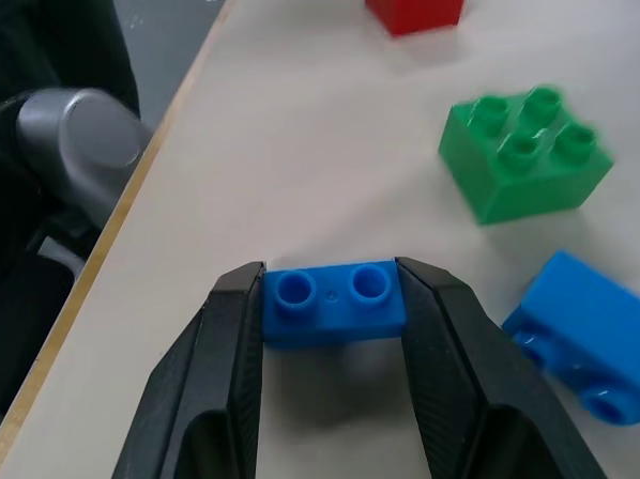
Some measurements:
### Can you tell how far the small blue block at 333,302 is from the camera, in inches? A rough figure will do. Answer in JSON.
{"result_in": 4}

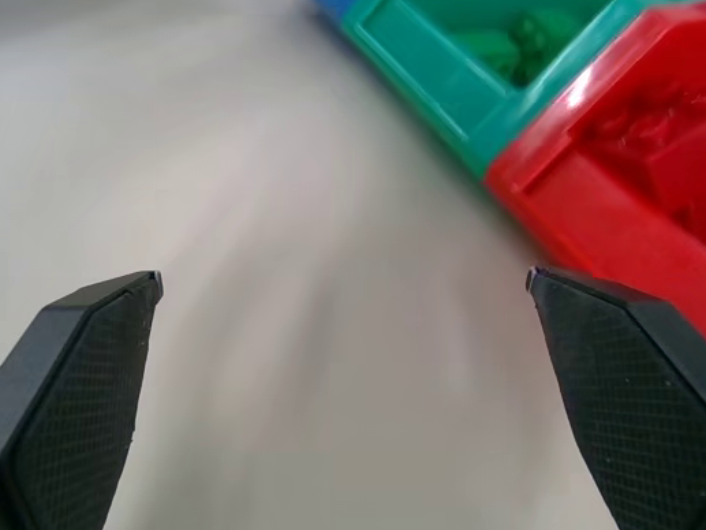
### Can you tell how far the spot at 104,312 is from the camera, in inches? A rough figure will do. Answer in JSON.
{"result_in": 3}

